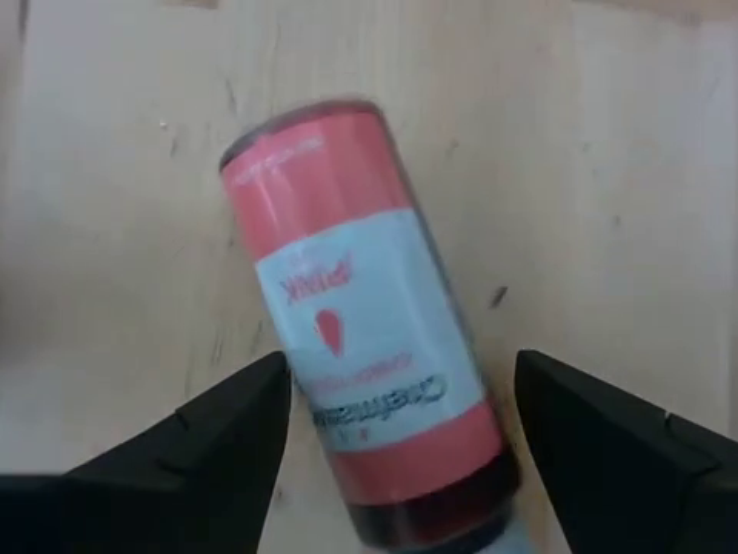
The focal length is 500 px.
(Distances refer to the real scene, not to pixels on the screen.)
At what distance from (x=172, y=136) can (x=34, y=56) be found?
1.40 inches

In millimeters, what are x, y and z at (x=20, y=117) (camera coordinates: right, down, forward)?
(-77, -35, 108)

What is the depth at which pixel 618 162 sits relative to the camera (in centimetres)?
11.9

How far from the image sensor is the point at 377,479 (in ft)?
0.263

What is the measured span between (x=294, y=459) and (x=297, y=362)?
3.3 centimetres

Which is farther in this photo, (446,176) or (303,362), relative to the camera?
(446,176)

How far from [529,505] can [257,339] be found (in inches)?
2.78

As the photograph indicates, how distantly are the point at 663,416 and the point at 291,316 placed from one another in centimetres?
6.0

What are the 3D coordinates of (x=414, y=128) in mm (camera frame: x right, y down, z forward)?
(10, -34, 115)

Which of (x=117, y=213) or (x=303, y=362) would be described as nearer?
(x=303, y=362)

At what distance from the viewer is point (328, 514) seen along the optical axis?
0.348ft

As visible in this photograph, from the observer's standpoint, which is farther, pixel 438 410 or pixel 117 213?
pixel 117 213

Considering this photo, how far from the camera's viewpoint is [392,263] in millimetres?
81

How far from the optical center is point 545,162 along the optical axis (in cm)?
11.7

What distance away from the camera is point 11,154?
4.21 inches

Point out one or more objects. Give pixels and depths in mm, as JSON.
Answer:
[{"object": "red-labelled bottle", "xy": [360, 357], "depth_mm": 79}]

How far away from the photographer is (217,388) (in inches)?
3.28

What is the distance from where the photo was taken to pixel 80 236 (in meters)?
0.107
